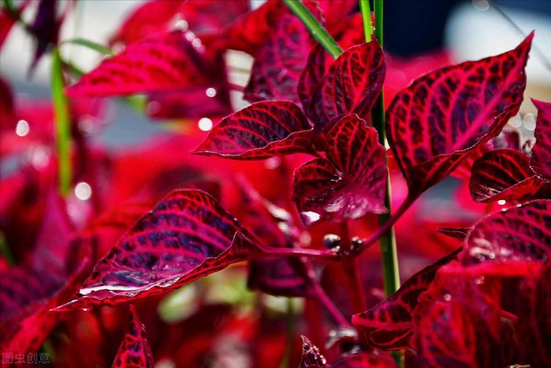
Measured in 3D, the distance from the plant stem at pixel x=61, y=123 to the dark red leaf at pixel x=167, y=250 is 13 centimeters.
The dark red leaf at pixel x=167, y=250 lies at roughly 19 centimeters from the camera.
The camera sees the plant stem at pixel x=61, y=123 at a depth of 30 centimeters.
